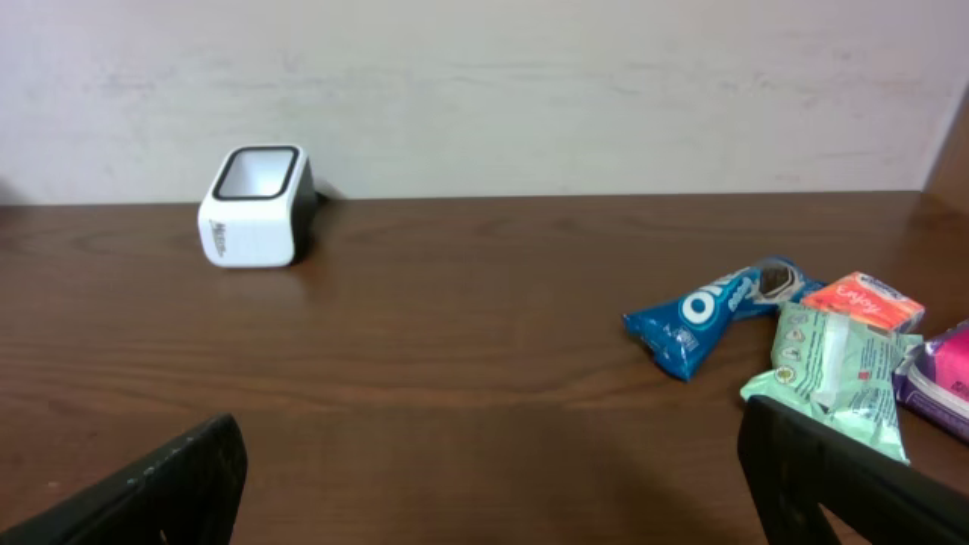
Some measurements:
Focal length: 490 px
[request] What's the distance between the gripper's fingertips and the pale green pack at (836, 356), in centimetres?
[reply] 30.4 centimetres
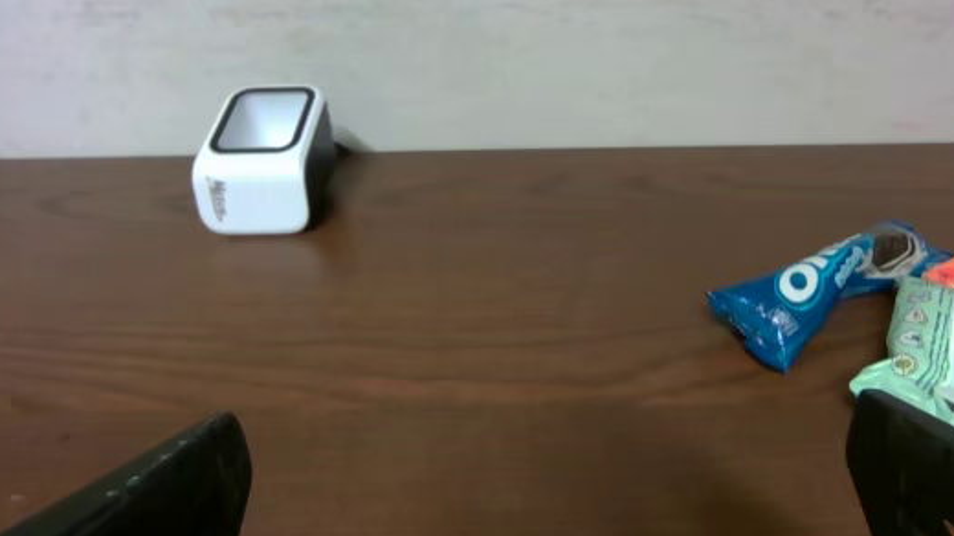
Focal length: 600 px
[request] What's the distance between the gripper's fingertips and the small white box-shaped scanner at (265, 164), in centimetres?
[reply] 42.2 centimetres
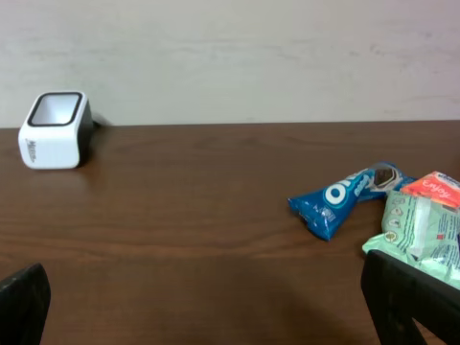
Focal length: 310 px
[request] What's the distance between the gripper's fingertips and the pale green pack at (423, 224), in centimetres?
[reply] 30.5 centimetres
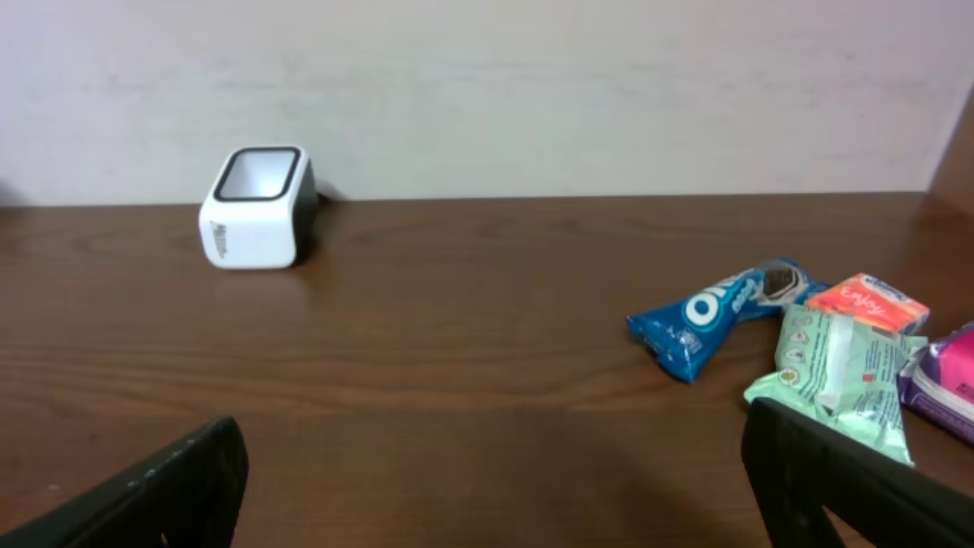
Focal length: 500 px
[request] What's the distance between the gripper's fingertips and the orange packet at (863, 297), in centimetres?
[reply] 39.7 centimetres
